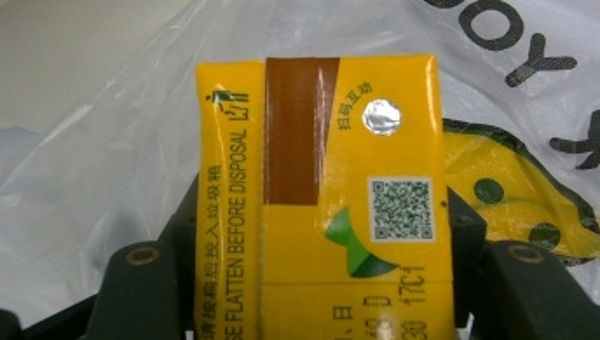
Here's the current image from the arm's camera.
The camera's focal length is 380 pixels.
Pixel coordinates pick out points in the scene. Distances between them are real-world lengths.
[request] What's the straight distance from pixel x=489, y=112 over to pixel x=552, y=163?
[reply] 3.3 cm
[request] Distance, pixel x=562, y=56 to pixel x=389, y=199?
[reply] 14.5 cm
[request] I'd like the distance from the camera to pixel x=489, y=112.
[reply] 17.1 cm
